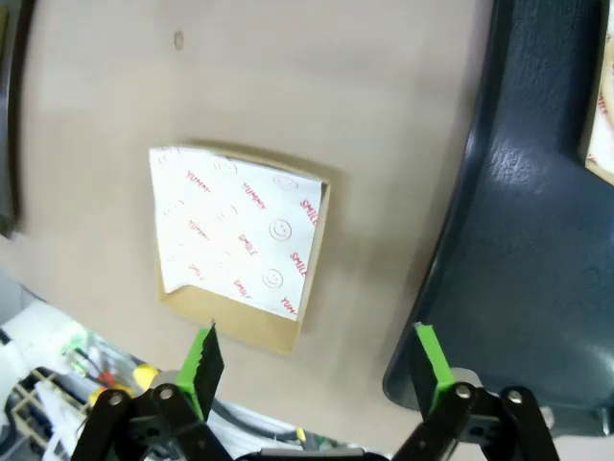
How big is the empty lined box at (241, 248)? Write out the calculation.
Actual span ≈ 13.3 cm
Endpoints: (155, 231), (316, 263)
Apparent span = sqrt((316 - 155)^2 + (263 - 231)^2) = 164 px
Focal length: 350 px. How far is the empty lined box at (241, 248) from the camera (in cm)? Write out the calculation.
Depth = focal length * actual span / apparent span = 350 * 13.3 / 164 = 28.4 cm
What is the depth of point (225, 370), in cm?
33.9
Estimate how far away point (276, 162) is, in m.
0.23
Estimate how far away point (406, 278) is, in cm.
25.3
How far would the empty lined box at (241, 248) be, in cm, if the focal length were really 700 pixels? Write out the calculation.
Depth = focal length * actual span / apparent span = 700 * 13.3 / 164 = 56.8 cm
